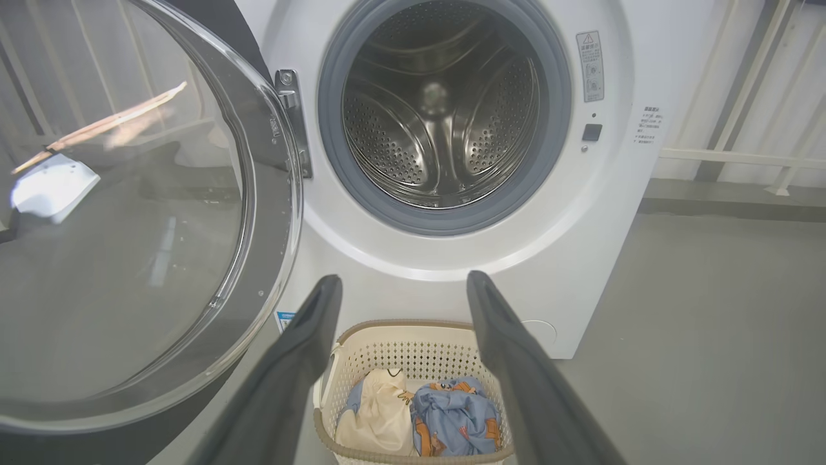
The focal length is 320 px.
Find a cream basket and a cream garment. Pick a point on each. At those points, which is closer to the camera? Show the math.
Cream basket: at (428, 347), depth ≈ 57.5 cm
Cream garment: at (374, 430), depth ≈ 45.2 cm
Comparison: 45.2 < 57.5
Answer: cream garment
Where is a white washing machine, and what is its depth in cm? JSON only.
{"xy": [549, 117], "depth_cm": 41.5}
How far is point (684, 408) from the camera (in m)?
0.552
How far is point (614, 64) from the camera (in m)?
0.376
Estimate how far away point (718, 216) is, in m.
1.219
